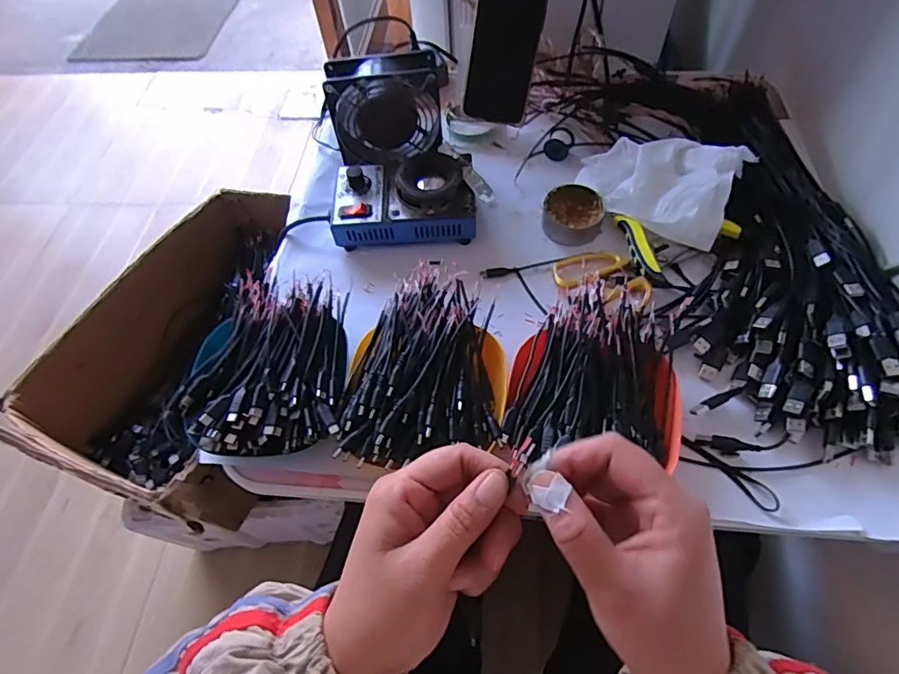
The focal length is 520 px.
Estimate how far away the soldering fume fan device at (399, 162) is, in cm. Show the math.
Endpoints: (399, 52), (399, 245)
True span: about 20.6 cm
Span in pixels = 245 - 52 = 193 px
Distance from the camera = focal length * true span / span in pixels = 520 * 20.6 / 193 = 55.5 cm
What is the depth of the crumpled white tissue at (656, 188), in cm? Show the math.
Endpoints: (583, 160), (721, 226)
True span: about 15.9 cm
Span in pixels = sqrt((721 - 583)^2 + (226 - 160)^2) = 153 px
Distance from the camera = focal length * true span / span in pixels = 520 * 15.9 / 153 = 54.0 cm
